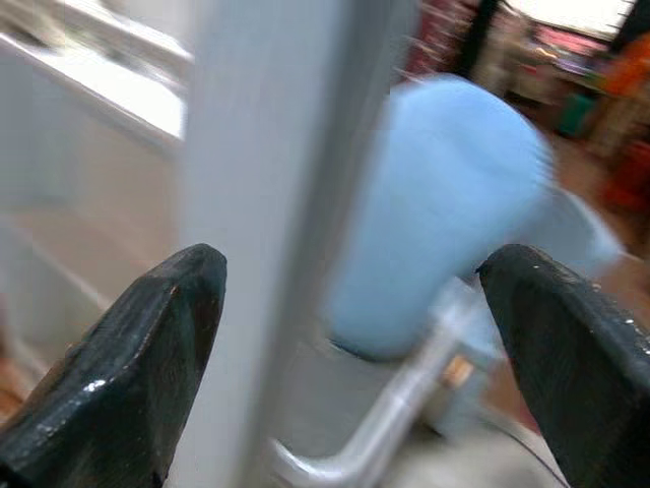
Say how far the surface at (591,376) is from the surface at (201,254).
About 77 millimeters.
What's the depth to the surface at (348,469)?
About 524 millimeters.
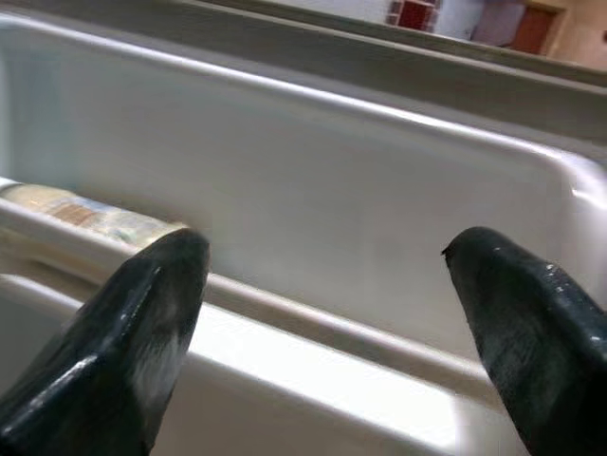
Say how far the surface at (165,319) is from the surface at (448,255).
About 73 millimeters.
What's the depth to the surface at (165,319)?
About 73 millimeters.
